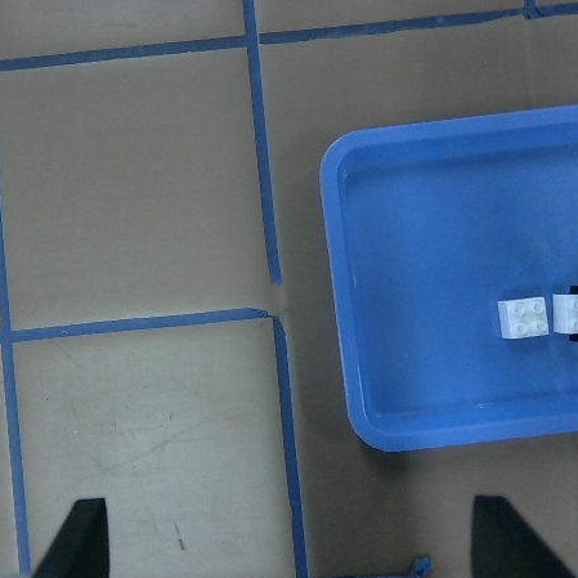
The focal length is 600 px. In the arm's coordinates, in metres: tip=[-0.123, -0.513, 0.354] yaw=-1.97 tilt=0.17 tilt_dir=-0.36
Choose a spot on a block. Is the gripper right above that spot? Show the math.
Block: at (522, 316)
Where the gripper would land: (268, 379)
Error right in the picture ≈ 0.214 m
Error up in the picture ≈ 0.052 m
Picture right, in the arm's axes = (cos(yaw), sin(yaw)) = (cos(-1.97), sin(-1.97)) = (-0.389, -0.921)
Picture up, in the arm's axes = (-sin(yaw), cos(yaw)) = (0.921, -0.389)
Move = error right * picture right + error up * picture up = 0.214 * (-0.389, -0.921) + 0.052 * (0.921, -0.389) = (-0.035, -0.217) m
New position = tip + move = (-0.123, -0.513) + (-0.035, -0.217) = (-0.158, -0.730) m
Distance to move = sqrt((-0.035)^2 + (-0.217)^2) = 0.220 m
Lined up (within 0.02 m)? 0.220 >= 0.02, so no
